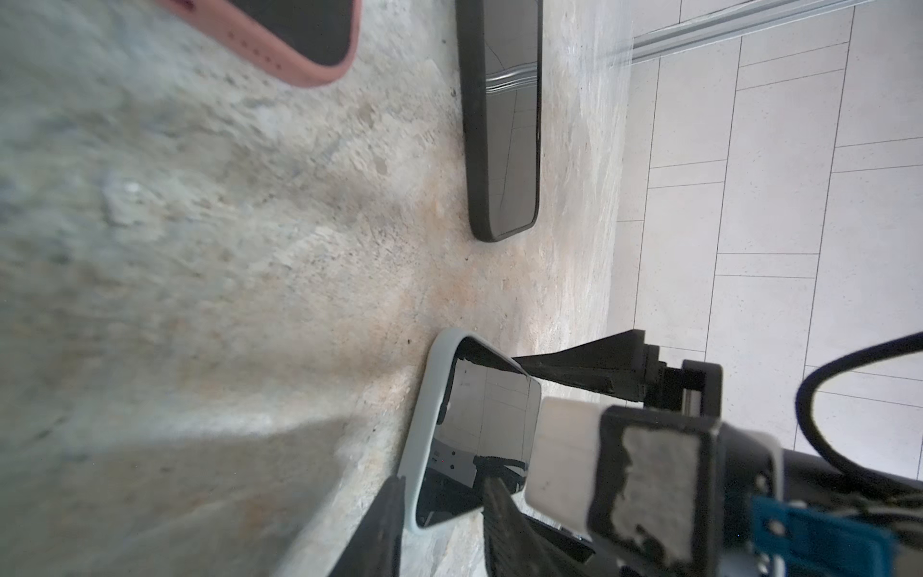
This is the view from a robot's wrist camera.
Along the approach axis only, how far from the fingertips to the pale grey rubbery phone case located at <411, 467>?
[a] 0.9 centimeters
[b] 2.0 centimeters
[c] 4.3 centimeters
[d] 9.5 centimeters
[b]

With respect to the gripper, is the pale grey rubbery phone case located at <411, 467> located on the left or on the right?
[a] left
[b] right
[a]

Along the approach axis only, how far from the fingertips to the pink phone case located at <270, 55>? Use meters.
0.017 meters.

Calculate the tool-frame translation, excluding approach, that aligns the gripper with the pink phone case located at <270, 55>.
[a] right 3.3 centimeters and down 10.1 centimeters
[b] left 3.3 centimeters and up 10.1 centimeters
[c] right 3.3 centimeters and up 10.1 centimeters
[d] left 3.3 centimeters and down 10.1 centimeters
[b]

